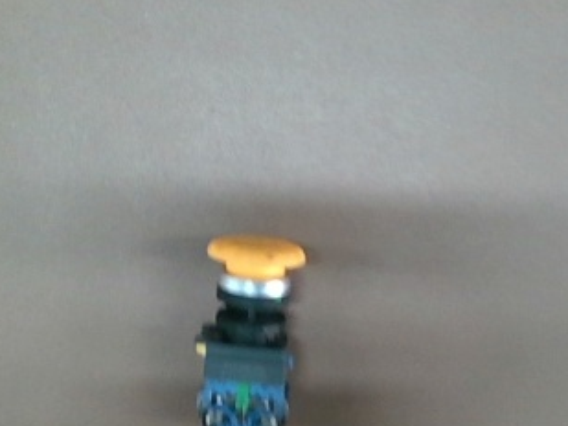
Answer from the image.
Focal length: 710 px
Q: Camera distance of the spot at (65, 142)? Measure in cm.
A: Around 30.1 centimeters.
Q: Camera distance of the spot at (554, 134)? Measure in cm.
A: Around 29.6 centimeters.
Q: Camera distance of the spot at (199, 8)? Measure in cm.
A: Around 29.7 centimeters.
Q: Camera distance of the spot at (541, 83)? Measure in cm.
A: Around 29.5 centimeters.
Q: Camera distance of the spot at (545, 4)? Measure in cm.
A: Around 29.4 centimeters.
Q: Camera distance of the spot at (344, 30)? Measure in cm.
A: Around 29.6 centimeters.
